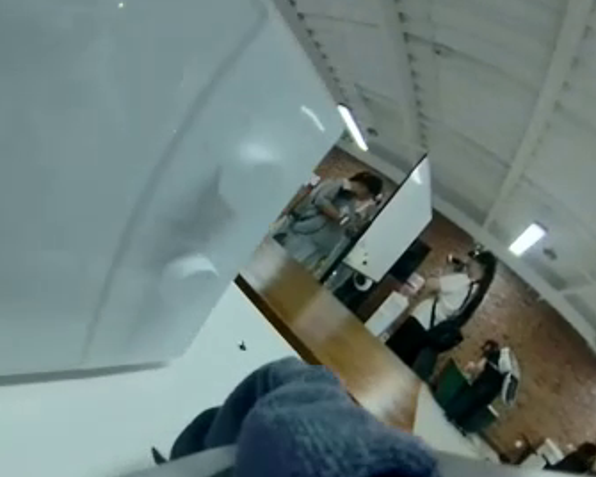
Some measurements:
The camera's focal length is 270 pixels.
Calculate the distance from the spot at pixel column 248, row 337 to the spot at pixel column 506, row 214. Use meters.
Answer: 4.37
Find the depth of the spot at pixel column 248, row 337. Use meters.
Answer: 0.38
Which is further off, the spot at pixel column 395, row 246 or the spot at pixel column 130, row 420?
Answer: spot at pixel column 395, row 246
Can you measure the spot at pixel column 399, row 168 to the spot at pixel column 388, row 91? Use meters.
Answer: 1.91
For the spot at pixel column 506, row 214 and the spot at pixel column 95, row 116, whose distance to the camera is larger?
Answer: spot at pixel column 506, row 214
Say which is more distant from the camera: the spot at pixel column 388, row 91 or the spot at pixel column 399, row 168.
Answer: spot at pixel column 399, row 168
